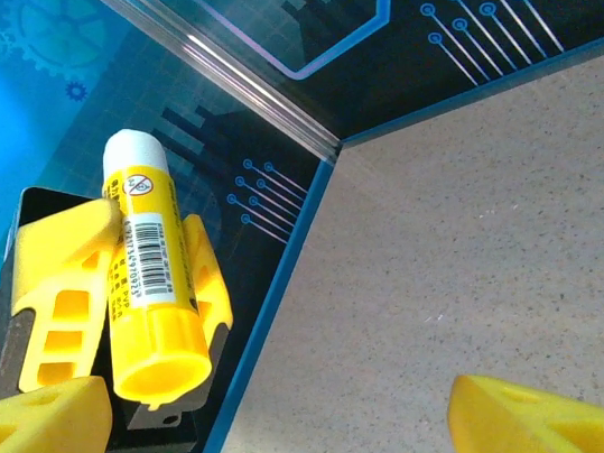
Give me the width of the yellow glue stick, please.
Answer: 0.9 inches
